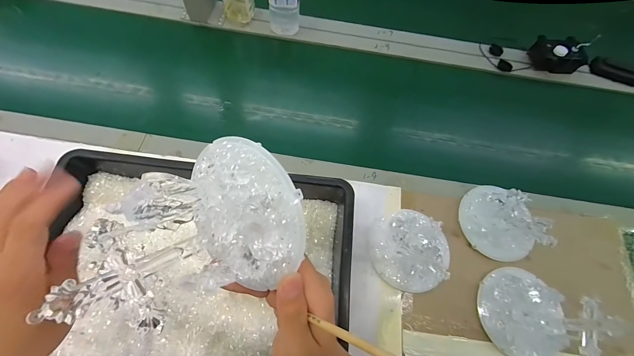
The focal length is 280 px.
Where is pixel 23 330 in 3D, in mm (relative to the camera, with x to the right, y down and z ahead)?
(-218, 114, 208)

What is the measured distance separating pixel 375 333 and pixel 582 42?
0.763 meters

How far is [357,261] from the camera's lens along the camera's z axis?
46.0cm

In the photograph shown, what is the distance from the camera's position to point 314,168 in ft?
1.685

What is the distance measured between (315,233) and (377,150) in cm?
47.2

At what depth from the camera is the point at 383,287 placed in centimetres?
43.7

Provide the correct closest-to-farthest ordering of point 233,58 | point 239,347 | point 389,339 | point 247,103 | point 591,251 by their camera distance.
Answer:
1. point 239,347
2. point 389,339
3. point 591,251
4. point 233,58
5. point 247,103

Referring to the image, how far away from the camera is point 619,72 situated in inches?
26.38

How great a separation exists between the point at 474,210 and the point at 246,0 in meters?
0.638

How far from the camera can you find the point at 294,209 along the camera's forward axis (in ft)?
0.662

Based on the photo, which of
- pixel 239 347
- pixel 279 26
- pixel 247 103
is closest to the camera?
pixel 239 347

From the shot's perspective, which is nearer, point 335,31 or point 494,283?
point 494,283

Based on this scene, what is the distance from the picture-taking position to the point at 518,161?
1.991 feet

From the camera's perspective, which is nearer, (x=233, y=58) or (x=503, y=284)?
(x=503, y=284)

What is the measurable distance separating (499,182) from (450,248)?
266 mm

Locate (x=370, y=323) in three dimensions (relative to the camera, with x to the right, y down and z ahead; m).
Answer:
(0.080, 0.218, 0.419)

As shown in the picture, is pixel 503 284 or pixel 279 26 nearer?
pixel 503 284

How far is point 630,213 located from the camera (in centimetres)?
52.0

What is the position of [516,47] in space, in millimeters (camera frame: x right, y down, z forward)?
(477, -312, 670)

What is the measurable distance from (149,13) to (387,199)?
26.84 inches

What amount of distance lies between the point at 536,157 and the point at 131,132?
31.66 inches

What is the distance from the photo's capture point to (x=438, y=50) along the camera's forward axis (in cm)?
66.9

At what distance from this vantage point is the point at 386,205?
1.603 feet
